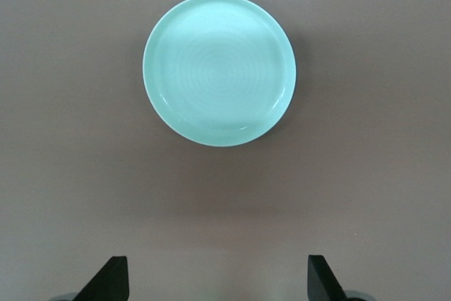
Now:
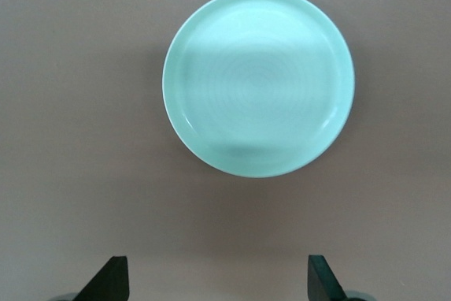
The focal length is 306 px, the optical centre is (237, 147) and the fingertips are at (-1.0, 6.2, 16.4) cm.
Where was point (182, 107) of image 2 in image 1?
[161, 91]
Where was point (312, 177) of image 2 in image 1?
[271, 144]
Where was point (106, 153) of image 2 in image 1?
[100, 132]
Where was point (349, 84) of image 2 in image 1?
[292, 68]
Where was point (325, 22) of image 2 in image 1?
[270, 19]
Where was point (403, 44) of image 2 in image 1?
[334, 33]
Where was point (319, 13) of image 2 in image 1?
[264, 12]
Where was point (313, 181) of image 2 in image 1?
[273, 147]
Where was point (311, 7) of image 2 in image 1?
[257, 8]
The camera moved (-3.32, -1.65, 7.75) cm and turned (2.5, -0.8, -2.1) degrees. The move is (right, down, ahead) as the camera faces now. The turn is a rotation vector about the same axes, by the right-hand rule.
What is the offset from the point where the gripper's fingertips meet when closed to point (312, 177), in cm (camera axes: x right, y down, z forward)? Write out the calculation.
In image 1: (271, 144)
Lens distortion: small
With the camera's turn undone = (271, 144) rotated by (-2.5, 0.8, 2.1) degrees = (275, 159)
Parallax in x = 275 - 312 = -37 px
Pixels from centre = 275 - 237 = 38 px
Depth = (focal length * move right - pixels from centre * move ahead) / parallax = (306 * (-3.32) - 38 * 7.75) / (-37) = (-1015.92 - 294.5) / (-37) = -1310.42 / (-37) = 35.4 cm
Right of the camera = (x - centre x) * depth / focal length = (312 - 237) * 35.4 / 306 = 8.7 cm
Down from the camera = (y - centre y) * depth / focal length = (177 - 147) * 35.4 / 306 = 3.5 cm
From the fingertips = (right, down, depth) - fingertips = (8.7, 3.5, 35.4) - (-1.0, 6.2, 16.4) = (9.7, -2.7, 19.0) cm
Between the fingers? no
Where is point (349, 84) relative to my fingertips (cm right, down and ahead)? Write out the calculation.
In image 1: (292, 68)
Lens distortion: small
With the camera's turn undone = (292, 68) rotated by (-2.5, 0.8, 2.1) degrees = (298, 84)
Parallax in x = 298 - 349 = -51 px
Pixels from centre = 298 - 237 = 61 px
Depth = (focal length * move right - pixels from centre * move ahead) / parallax = (306 * (-3.32) - 61 * 7.75) / (-51) = (-1015.92 - 472.75) / (-51) = -1488.67 / (-51) = 29.2 cm
Right of the camera = (x - centre x) * depth / focal length = (349 - 237) * 29.2 / 306 = 10.7 cm
Down from the camera = (y - centre y) * depth / focal length = (84 - 147) * 29.2 / 306 = -6.0 cm
From the fingertips = (right, down, depth) - fingertips = (10.7, -6.0, 29.2) - (-1.0, 6.2, 16.4) = (11.7, -12.2, 12.8) cm
Between the fingers? no
